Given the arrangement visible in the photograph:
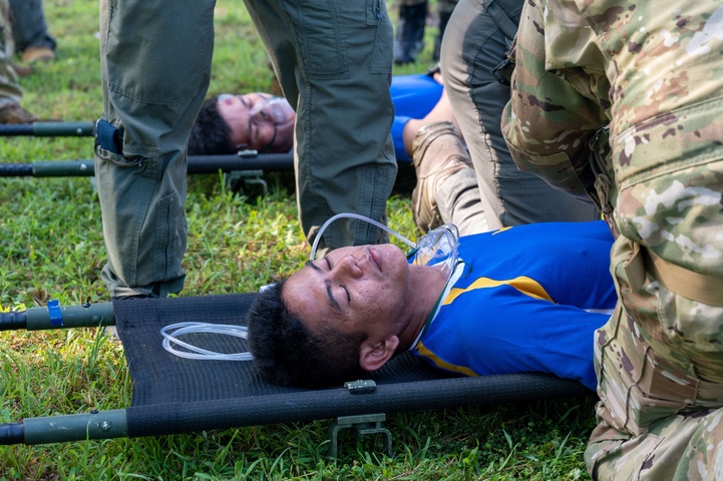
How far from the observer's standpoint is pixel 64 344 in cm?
320

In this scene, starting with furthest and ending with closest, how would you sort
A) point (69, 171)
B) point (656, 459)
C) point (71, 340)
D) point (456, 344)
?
point (69, 171) → point (71, 340) → point (456, 344) → point (656, 459)

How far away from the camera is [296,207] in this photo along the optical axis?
4.42 metres

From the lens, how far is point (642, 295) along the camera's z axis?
2.09 metres

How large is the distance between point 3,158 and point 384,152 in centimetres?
241

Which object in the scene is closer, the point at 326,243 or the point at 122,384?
the point at 122,384

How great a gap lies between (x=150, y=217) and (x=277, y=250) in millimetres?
921

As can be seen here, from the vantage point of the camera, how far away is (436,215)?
4017 millimetres

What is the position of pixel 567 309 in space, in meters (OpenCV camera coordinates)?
(0.55, 0.18, 2.69)

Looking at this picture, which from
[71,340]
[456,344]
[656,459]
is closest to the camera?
[656,459]

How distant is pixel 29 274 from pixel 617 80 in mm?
2553

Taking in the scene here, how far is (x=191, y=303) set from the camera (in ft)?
10.4

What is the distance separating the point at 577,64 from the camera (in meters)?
2.12

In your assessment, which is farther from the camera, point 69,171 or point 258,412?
point 69,171

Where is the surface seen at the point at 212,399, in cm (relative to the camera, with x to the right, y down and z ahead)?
(-38, 40, 259)

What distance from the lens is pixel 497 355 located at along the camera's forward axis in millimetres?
2646

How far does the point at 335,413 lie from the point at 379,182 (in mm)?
1119

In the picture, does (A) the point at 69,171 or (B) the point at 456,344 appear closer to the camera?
(B) the point at 456,344

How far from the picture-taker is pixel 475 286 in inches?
111

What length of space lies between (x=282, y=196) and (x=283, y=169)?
14 cm

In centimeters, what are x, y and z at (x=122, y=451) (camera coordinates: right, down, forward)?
(-61, 54, 261)

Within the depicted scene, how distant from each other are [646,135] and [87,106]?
4647mm

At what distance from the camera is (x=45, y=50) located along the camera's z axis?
7235mm
